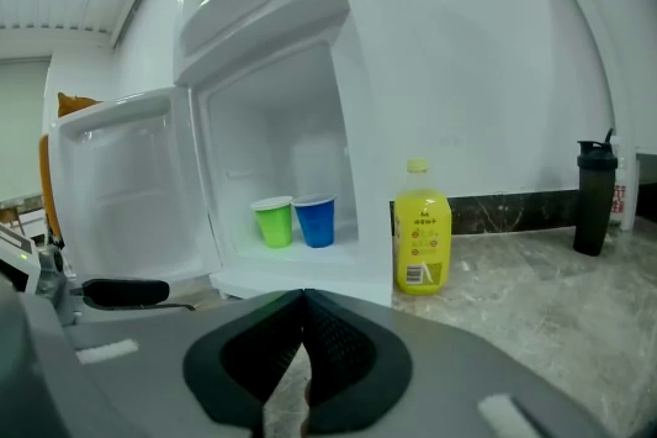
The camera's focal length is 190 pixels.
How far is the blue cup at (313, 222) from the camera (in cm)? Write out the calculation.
Real size ≈ 5.4 cm
Edges: (298, 222), (334, 222)
Size in pixels = 334 − 298 = 36 px
Depth = focal length × real size ÷ size in pixels = 190 × 5.4 ÷ 36 = 28.5 cm
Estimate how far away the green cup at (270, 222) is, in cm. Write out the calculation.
Real size ≈ 5.9 cm
Edges: (255, 222), (291, 222)
Size in pixels = 291 − 255 = 36 px
Depth = focal length × real size ÷ size in pixels = 190 × 5.9 ÷ 36 = 31.1 cm
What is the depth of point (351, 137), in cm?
19.1
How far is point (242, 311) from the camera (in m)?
0.077
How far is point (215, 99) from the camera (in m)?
0.277
